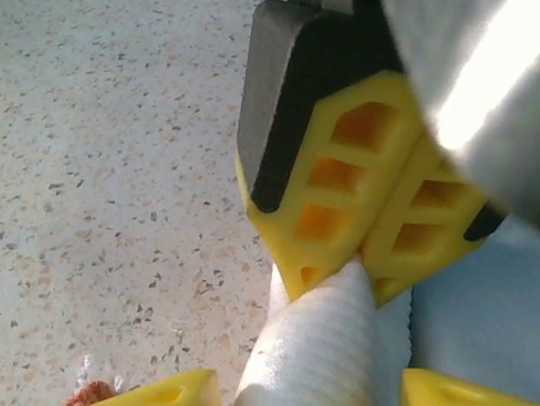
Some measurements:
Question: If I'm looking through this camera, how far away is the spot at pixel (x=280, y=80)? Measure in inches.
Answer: 3.1 inches

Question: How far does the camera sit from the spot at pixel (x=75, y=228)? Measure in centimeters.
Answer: 19.0 centimeters

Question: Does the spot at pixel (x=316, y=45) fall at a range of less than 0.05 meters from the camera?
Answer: No

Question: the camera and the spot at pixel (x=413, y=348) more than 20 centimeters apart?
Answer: No

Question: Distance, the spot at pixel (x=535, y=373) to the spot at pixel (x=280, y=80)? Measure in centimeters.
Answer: 11.3 centimeters

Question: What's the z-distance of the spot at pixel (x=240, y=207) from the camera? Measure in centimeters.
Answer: 18.6 centimeters

